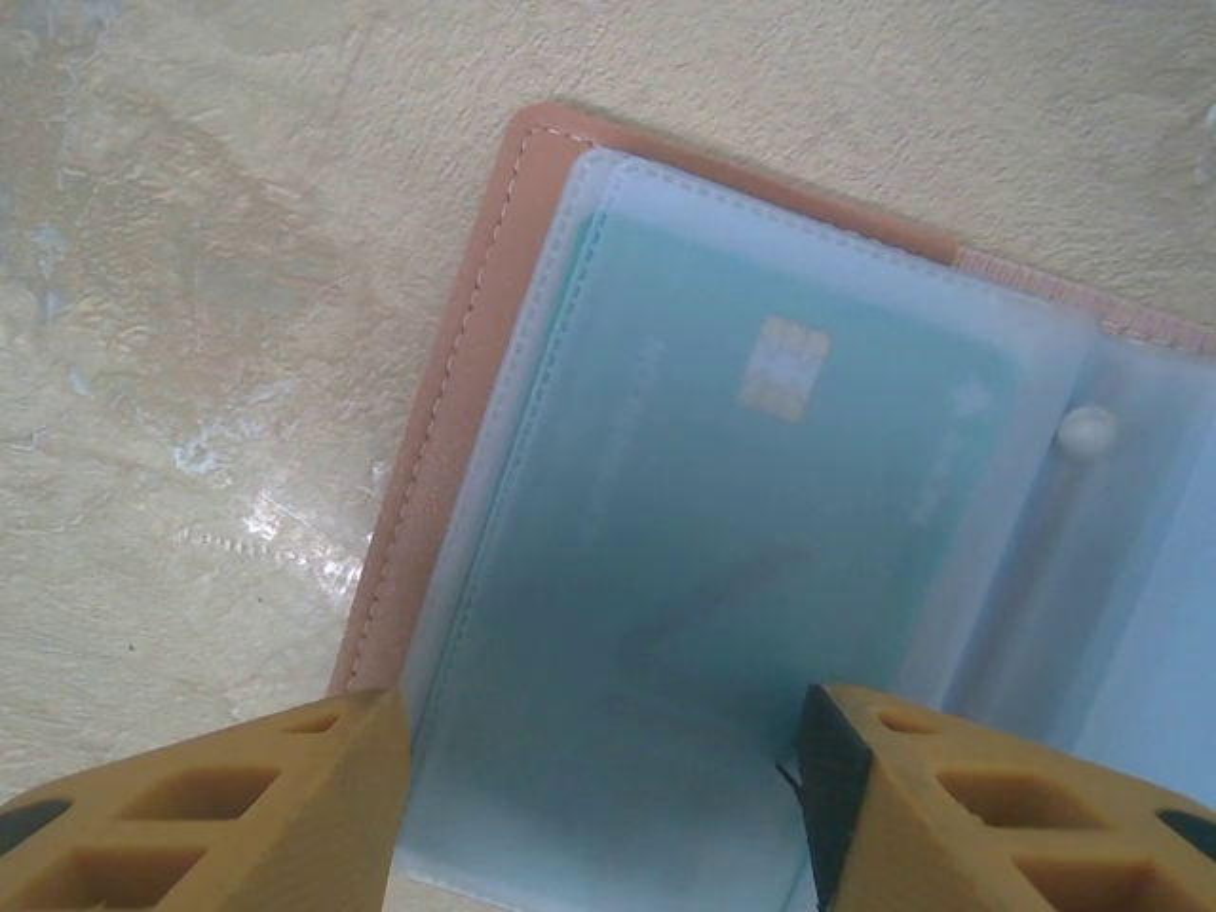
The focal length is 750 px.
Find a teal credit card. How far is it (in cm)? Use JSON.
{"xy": [757, 451], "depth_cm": 8.7}
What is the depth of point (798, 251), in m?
0.085
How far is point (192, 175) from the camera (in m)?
0.106
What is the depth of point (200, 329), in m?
0.108
